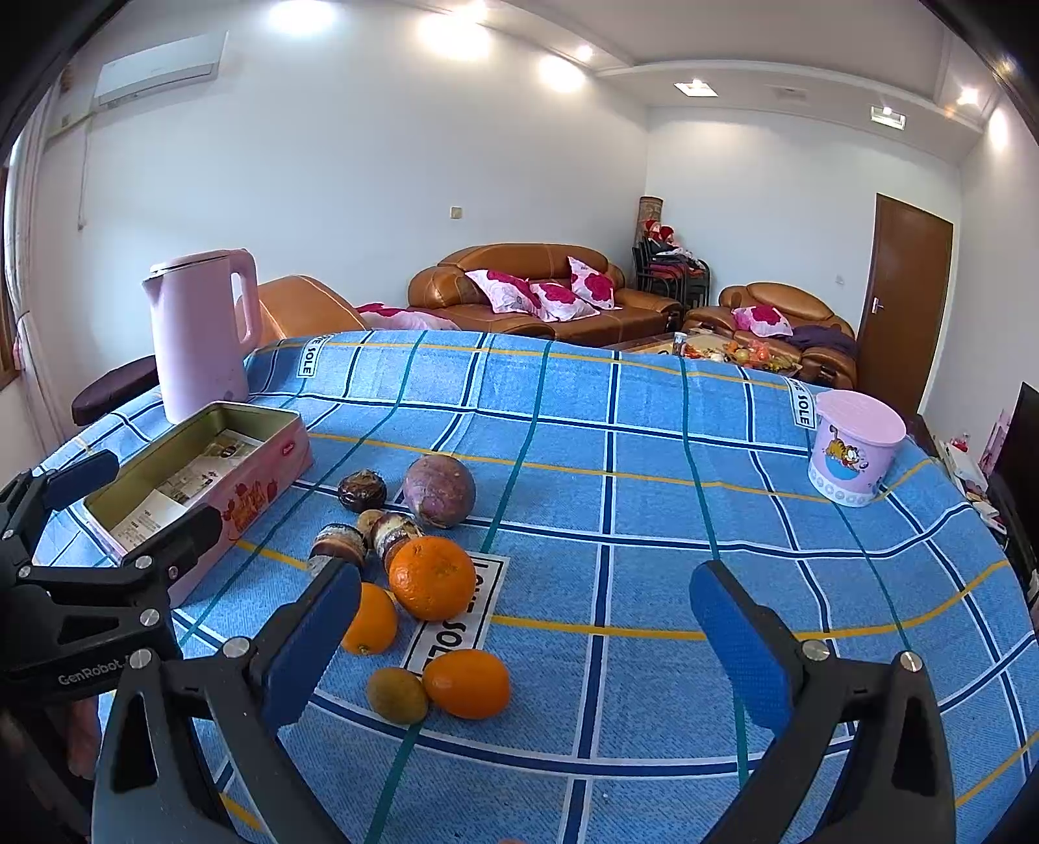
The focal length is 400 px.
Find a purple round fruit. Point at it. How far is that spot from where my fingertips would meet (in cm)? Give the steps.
Where the fingertips would meet: at (527, 557), depth ~ 12.9 cm
Purple round fruit: at (439, 489), depth ~ 24.7 cm
Forward = object depth - fingertip depth = 24.7 - 12.9 = 11.8 cm
Right of the fingertips ~ -5.5 cm
Down from the fingertips ~ -1.0 cm
Straight-line distance = sqrt(forward**2 + right**2 + down**2) = sqrt(11.8**2 + (-5.5)**2 + (-1.0)**2) = 13.1 cm
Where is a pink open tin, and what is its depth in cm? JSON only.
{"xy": [260, 481], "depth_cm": 25.8}
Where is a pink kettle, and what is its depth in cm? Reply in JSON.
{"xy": [199, 332], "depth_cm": 35.2}
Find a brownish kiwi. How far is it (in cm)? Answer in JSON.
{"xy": [397, 695], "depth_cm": 14.2}
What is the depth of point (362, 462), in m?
0.332
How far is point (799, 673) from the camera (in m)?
0.054
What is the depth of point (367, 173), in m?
1.870
